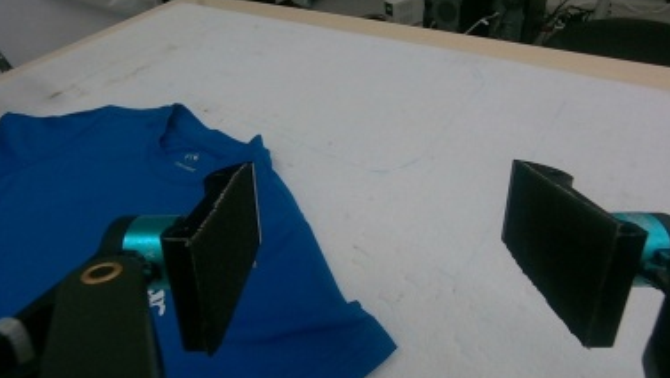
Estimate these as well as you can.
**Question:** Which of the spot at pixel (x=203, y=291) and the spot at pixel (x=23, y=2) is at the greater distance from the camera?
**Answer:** the spot at pixel (x=23, y=2)

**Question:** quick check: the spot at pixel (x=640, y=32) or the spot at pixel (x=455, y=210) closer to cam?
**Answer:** the spot at pixel (x=455, y=210)

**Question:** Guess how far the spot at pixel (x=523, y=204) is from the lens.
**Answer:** about 98 mm

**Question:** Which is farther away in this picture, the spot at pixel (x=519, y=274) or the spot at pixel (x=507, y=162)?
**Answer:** the spot at pixel (x=507, y=162)

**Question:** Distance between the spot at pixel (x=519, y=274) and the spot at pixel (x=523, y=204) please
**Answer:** about 137 mm

